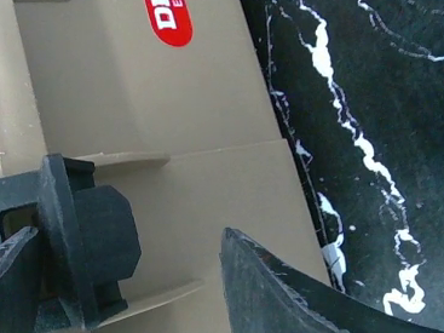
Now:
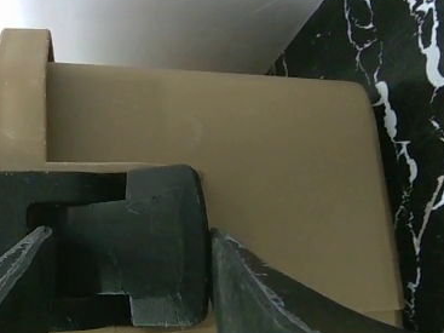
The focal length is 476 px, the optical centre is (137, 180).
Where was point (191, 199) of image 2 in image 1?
moved
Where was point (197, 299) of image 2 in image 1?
moved
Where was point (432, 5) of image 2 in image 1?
out of view
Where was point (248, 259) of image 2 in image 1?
on the gripper
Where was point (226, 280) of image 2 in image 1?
on the gripper
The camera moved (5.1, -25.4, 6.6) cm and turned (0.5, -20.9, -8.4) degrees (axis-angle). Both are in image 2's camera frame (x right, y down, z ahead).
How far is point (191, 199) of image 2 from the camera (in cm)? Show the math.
Match in image 1: it moved, so can't triangulate
Estimated depth ≈ 14.6 cm
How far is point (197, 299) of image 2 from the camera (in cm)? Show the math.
Match in image 1: it moved, so can't triangulate
Estimated depth ≈ 13.9 cm
